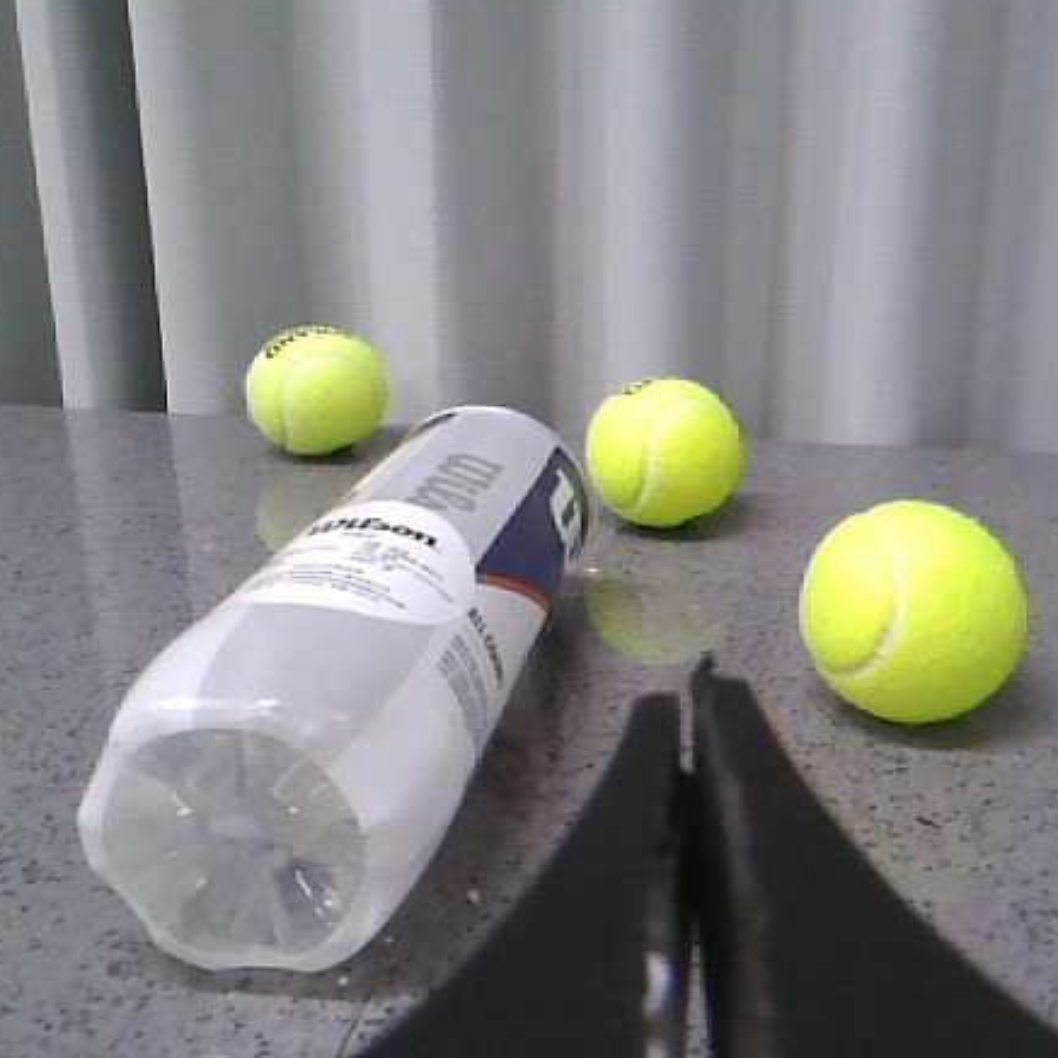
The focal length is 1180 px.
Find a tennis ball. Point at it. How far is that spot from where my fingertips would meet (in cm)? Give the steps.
Where the fingertips would meet: pixel (696, 773), depth ~ 11.7 cm
Tennis ball: pixel (664, 451), depth ~ 49.0 cm
Ahead = object depth - fingertip depth = 49.0 - 11.7 = 37.3 cm
Right of the fingertips ~ -1.1 cm
Down from the fingertips ~ -3.2 cm
Total distance = sqrt(ahead**2 + right**2 + down**2) = sqrt(37.3**2 + (-1.1)**2 + (-3.2)**2) = 37.5 cm
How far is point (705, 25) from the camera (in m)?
0.609
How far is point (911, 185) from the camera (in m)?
0.617
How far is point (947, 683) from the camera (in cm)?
33.3
